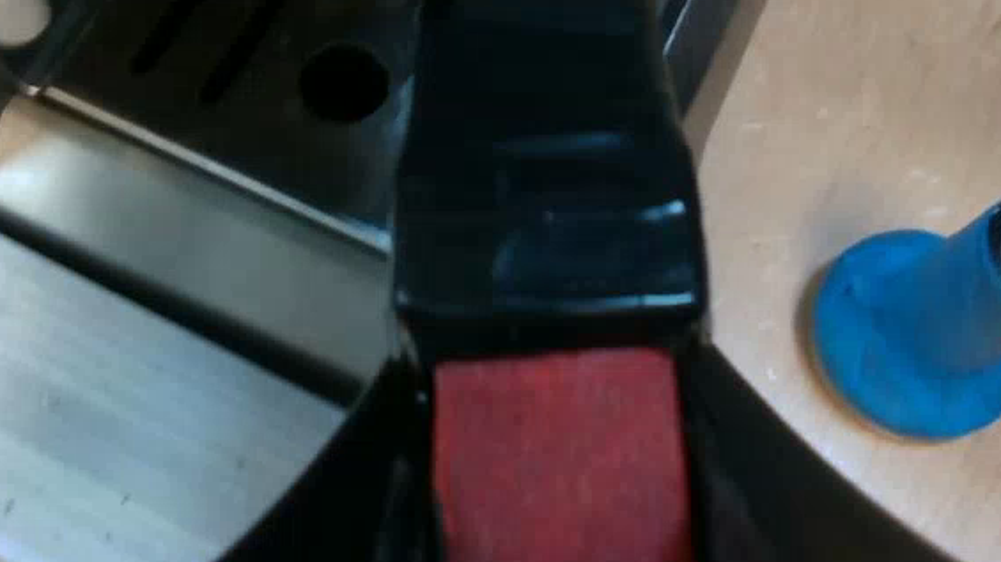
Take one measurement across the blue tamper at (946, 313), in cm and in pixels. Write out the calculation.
Physical size ≈ 4.7 cm
Opposite edges: (924, 232), (979, 428)
Size in pixels = √((979 - 924)² + (428 - 232)²) = 204 px
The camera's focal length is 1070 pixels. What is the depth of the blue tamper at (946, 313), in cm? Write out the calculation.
Distance = focal length · physical size / size in pixels = 1070 · 4.7 / 204 = 24.7 cm
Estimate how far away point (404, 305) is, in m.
0.088
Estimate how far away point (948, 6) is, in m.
0.309
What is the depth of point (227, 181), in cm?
21.7
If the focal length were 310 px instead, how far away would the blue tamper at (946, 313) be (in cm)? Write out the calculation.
Distance = focal length · physical size / size in pixels = 310 · 4.7 / 204 = 7.1 cm
